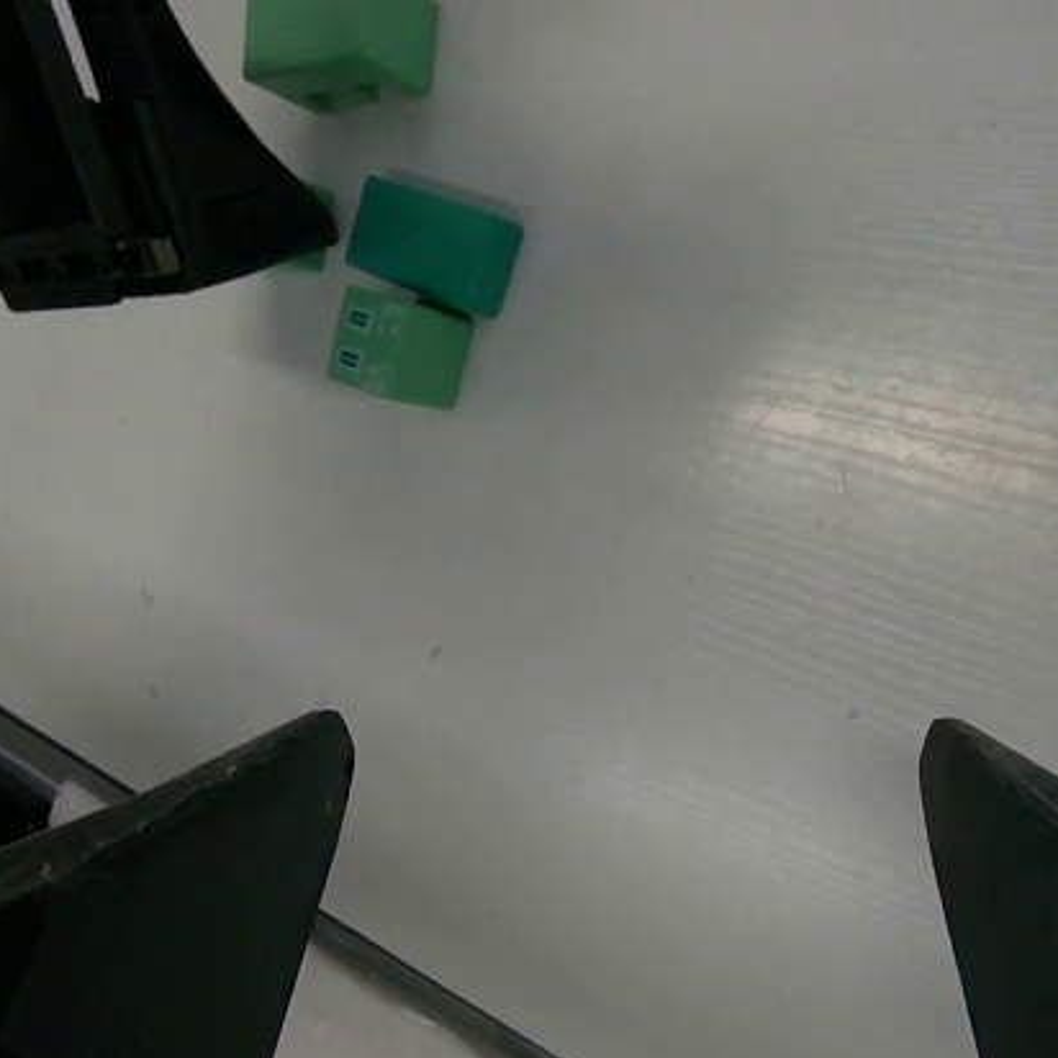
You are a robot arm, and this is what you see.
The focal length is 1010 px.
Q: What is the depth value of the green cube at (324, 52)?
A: Depth: 31.3cm.
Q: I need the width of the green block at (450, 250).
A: 3.0cm
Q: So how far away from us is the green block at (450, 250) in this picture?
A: It's about 30.9cm away.
